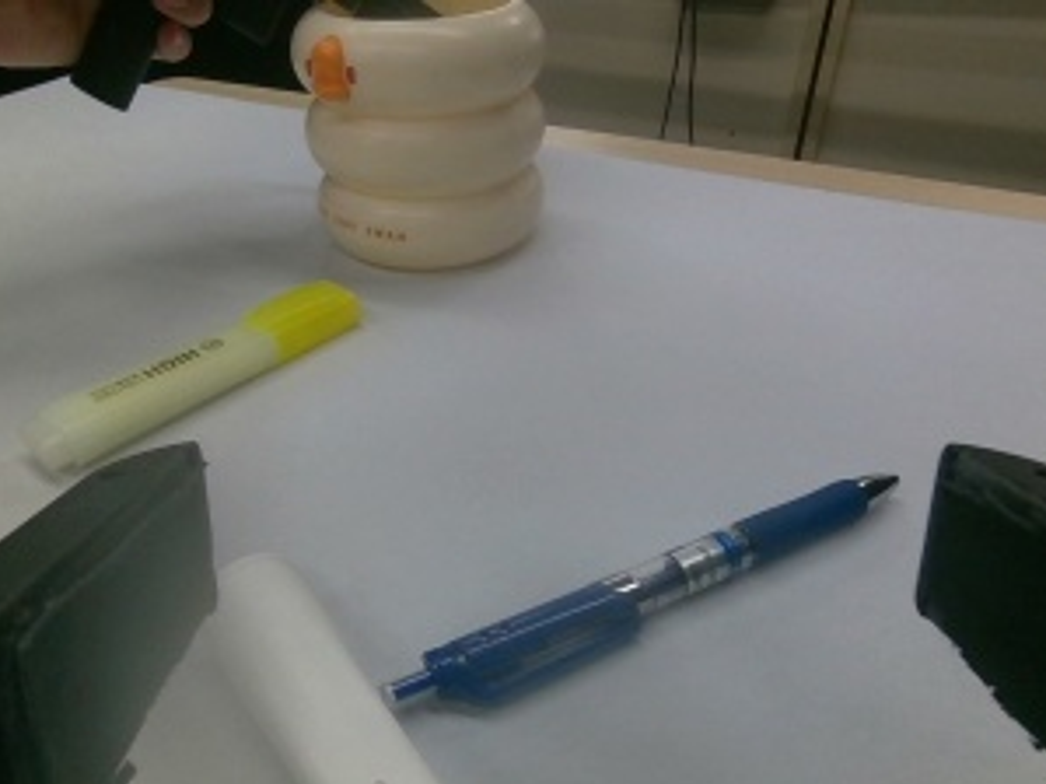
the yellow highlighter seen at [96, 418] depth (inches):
9.1
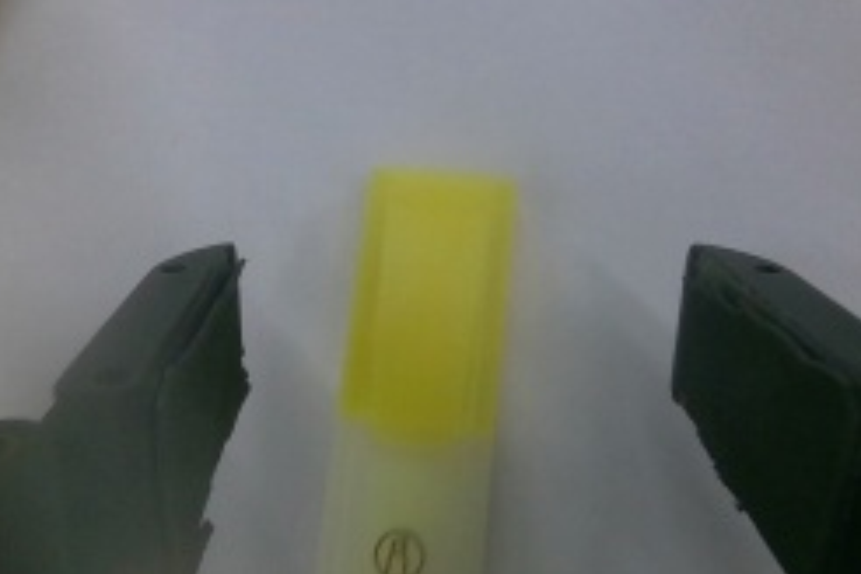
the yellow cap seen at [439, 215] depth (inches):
4.6
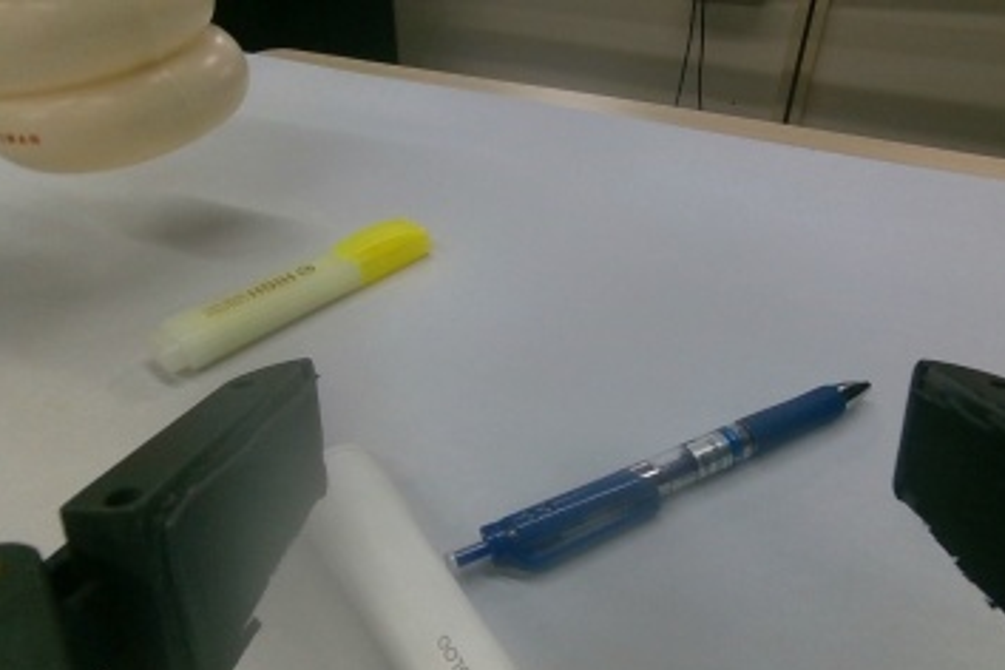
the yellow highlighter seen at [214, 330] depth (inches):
8.8
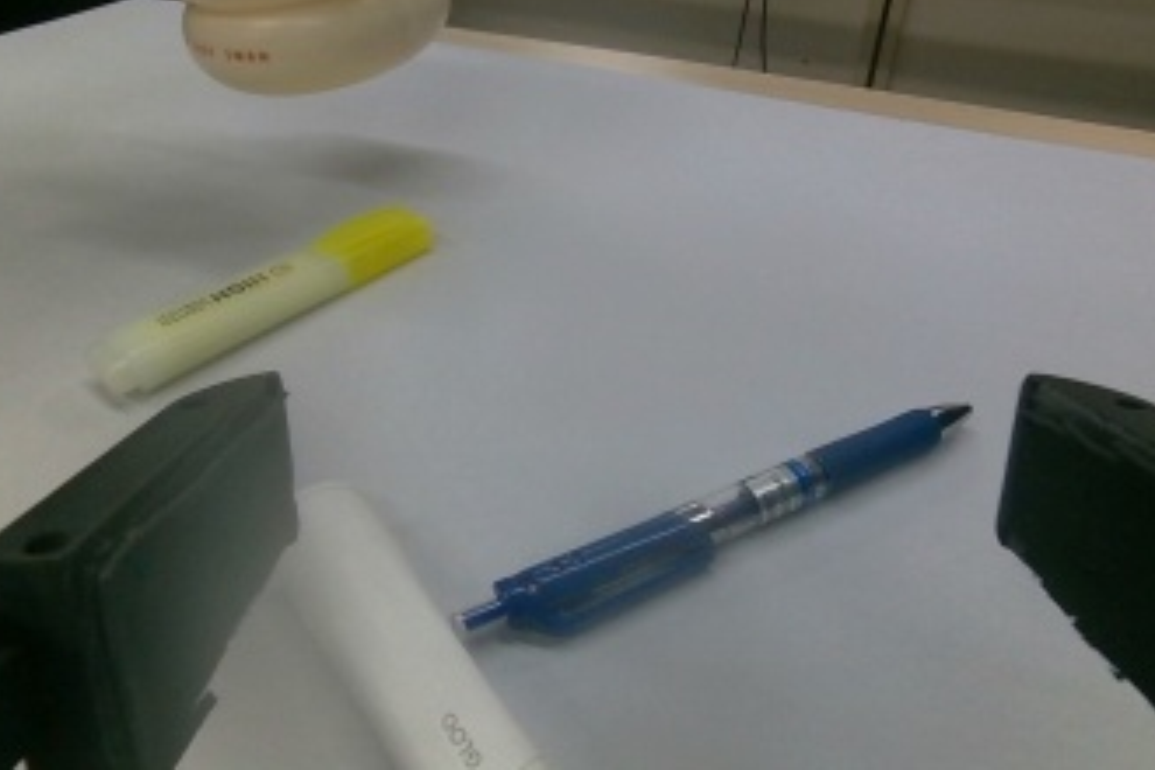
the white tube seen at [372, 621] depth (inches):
6.0
